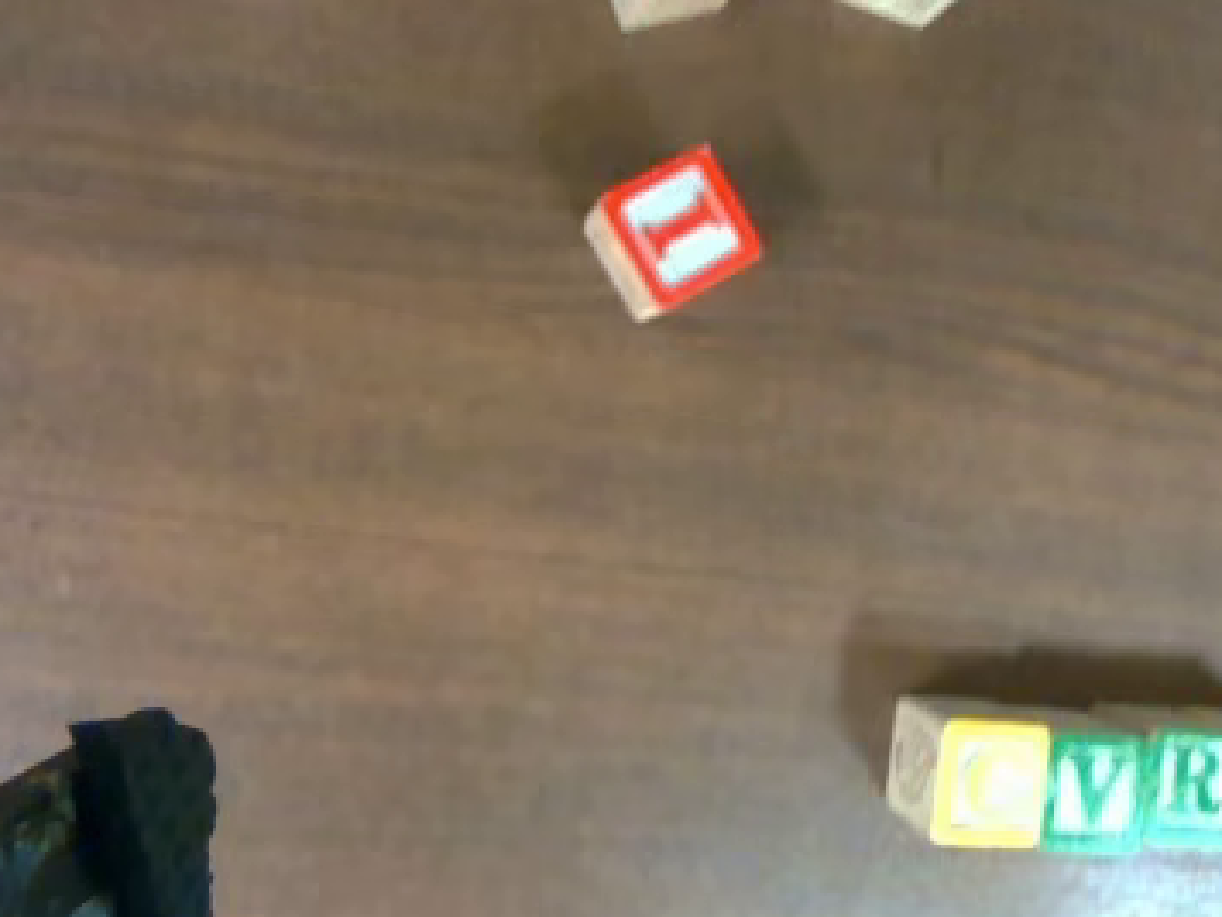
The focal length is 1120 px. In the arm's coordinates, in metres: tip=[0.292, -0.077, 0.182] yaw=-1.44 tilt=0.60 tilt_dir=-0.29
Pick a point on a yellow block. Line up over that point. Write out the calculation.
Yellow block: pixel (990, 781)
Spot straight below the gripper: (545, 569)
Offset right in the image ≈ 0.108 m
Offset up in the image ≈ -0.053 m
Image right, in the arm's axes = (cos(yaw), sin(yaw)) = (cos(-1.44), sin(-1.44)) = (0.130, -0.991)
Image up, in the arm's axes = (-sin(yaw), cos(yaw)) = (0.991, 0.130)
Move = offset right * image right + offset up * image up = 0.108 * (0.130, -0.991) + (-0.053) * (0.991, 0.130) = (-0.038, -0.114) m
Target = tip + move = (0.292, -0.077) + (-0.038, -0.114) = (0.254, -0.191) m
Length of the move = sqrt((-0.038)^2 + (-0.114)^2) = 0.120 m
Lined up before the move (within 0.02 m)? 0.120 >= 0.02, so no
